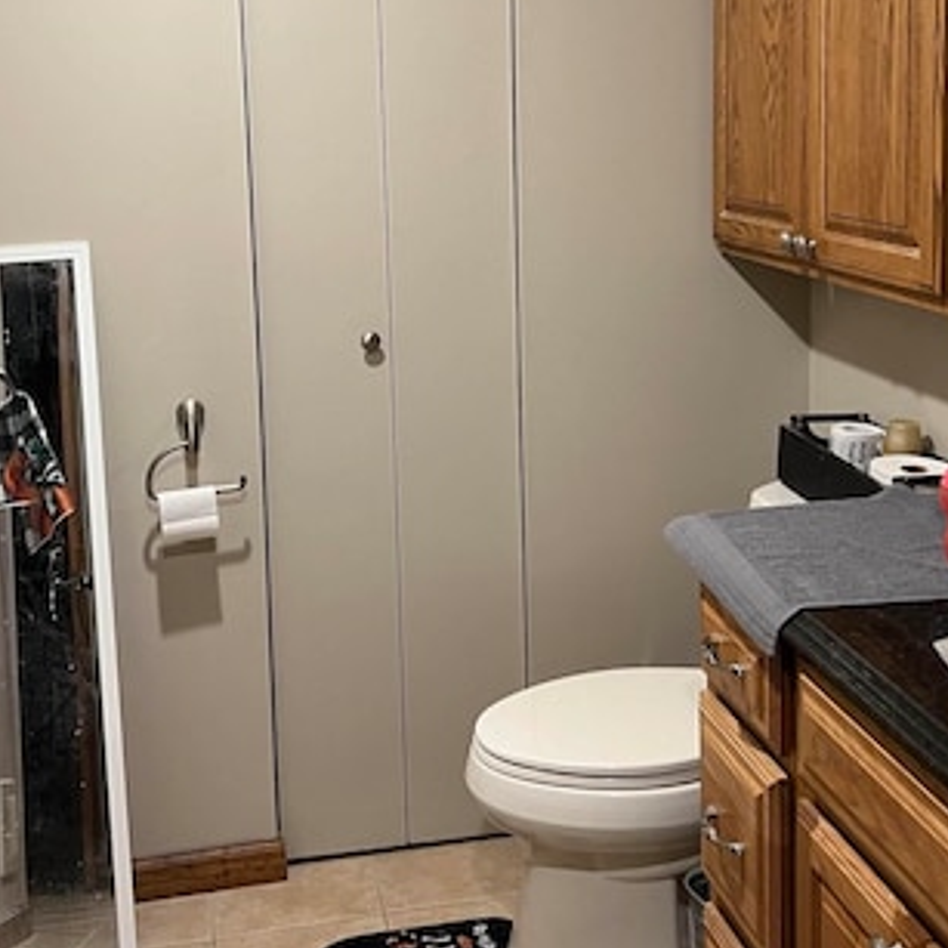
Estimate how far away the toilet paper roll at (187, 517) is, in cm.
268.9
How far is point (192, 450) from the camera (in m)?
2.744
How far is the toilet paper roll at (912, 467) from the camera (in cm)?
230.4
